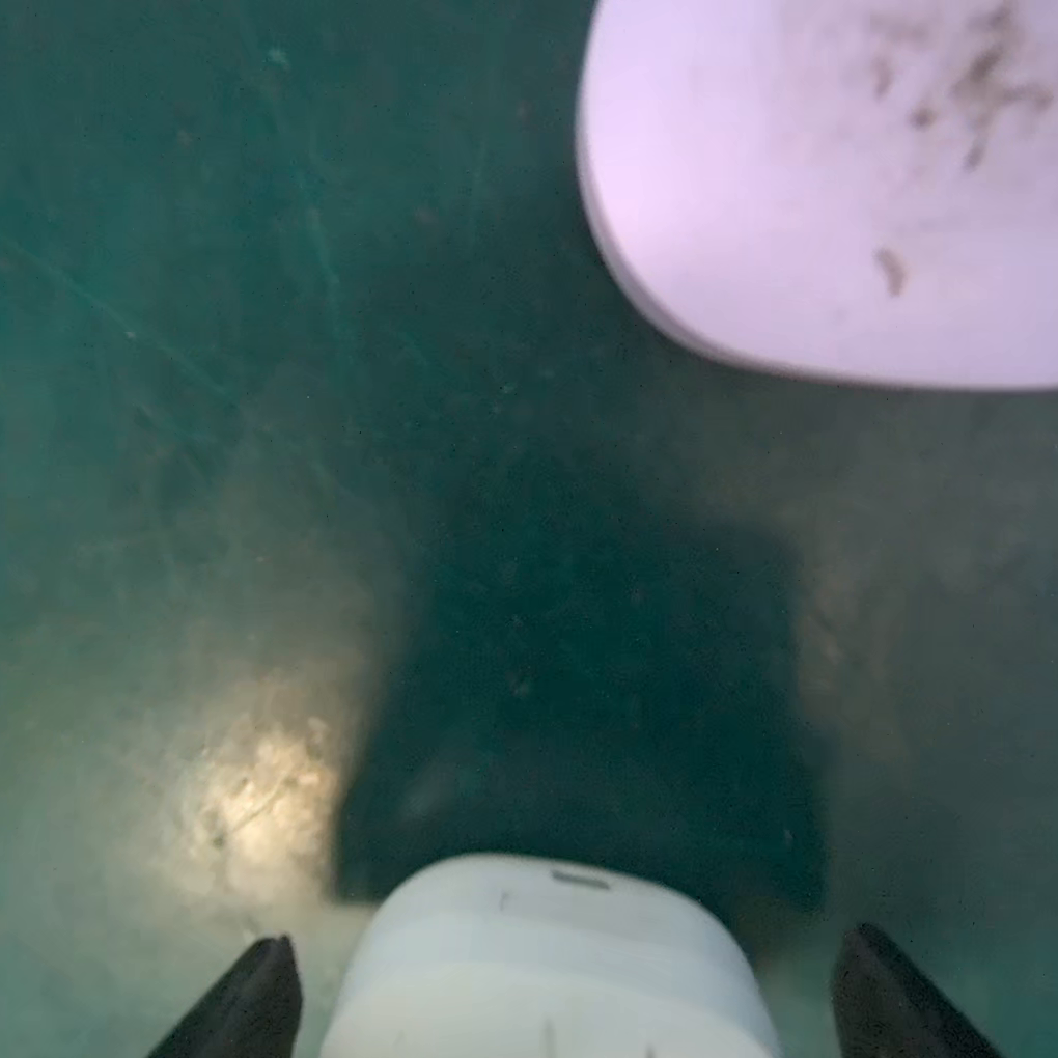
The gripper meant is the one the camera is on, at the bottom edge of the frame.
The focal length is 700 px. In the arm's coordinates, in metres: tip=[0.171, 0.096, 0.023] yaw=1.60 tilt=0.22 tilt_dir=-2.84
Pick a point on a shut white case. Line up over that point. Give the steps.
Shut white case: pixel (556, 1045)
Where the gripper would land: (539, 965)
Gap right in the image ≈ 0.003 m
Gap up in the image ≈ 0.003 m
Image right, in the arm's axes = (cos(yaw), sin(yaw)) = (cos(1.60), sin(1.60)) = (-0.029, 1.000)
Image up, in the arm's axes = (-sin(yaw), cos(yaw)) = (-1.000, -0.029)
Move = gap right × image right + gap up × image up = 0.003 × (-0.029, 1.000) + 0.003 × (-1.000, -0.029) = (-0.003, 0.003) m
Goal = tip + move = (0.171, 0.096) + (-0.003, 0.003) = (0.168, 0.099) m
Distance to move = √((-0.003)² + 0.003²) = 0.004 m
Lined up already (within 0.02 m)? 0.004 < 0.02, so yes
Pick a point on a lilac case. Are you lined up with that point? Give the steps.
Lilac case: pixel (955, 184)
Where the gripper would land: (539, 965)
Gap right in the image ≈ 0.036 m
Gap up in the image ≈ 0.086 m
Image right, in the arm's axes = (cos(yaw), sin(yaw)) = (cos(1.60), sin(1.60)) = (-0.029, 1.000)
Image up, in the arm's axes = (-sin(yaw), cos(yaw)) = (-1.000, -0.029)
Move = gap right × image right + gap up × image up = 0.036 × (-0.029, 1.000) + 0.086 × (-1.000, -0.029) = (-0.087, 0.034) m
Goal = tip + move = (0.171, 0.096) + (-0.087, 0.034) = (0.084, 0.130) m
Distance to move = √((-0.087)² + 0.034²) = 0.093 m
Lined up (within 0.02 m)? 0.093 ≥ 0.02, so no
